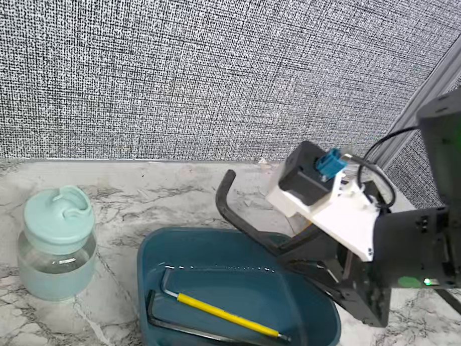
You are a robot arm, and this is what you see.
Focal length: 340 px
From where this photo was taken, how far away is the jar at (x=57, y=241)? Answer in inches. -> 12.5 inches or so.
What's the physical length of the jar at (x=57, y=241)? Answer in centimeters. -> I'd say 11.5 centimeters.
